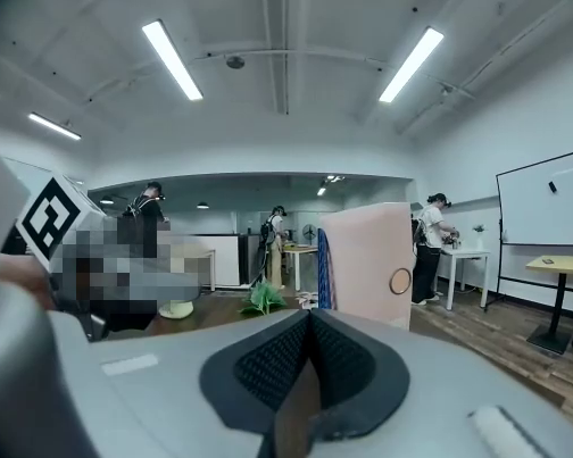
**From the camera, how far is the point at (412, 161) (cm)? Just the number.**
279.2

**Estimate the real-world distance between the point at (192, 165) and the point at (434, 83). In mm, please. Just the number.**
4309

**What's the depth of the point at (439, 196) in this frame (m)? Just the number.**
1.762

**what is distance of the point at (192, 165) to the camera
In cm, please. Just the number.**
303.0

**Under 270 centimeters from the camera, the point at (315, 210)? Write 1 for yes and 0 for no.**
0

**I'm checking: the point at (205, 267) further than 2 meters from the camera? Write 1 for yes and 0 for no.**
1

